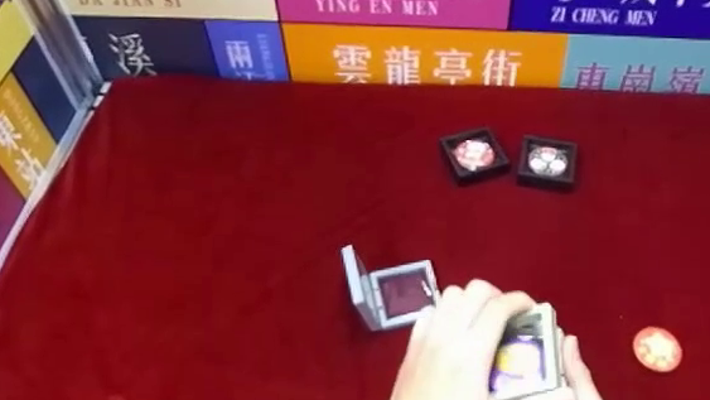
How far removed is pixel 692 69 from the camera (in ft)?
2.898

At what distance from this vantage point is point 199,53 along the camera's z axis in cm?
98.3

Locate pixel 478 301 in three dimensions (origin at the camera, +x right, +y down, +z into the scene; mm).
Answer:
(88, 72, 463)

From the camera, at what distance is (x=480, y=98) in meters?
0.921

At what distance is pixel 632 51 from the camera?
34.69 inches

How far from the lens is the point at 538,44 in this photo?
884 millimetres

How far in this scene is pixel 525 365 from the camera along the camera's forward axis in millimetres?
462

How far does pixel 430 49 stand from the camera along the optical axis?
0.917 metres

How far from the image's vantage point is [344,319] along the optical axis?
2.314 feet

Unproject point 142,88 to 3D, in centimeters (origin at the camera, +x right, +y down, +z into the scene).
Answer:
(-29.4, -15.5, 98.4)

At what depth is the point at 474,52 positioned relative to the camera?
90.9 cm

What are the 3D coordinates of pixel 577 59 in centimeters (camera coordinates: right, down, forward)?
(31.1, -19.5, 89.8)
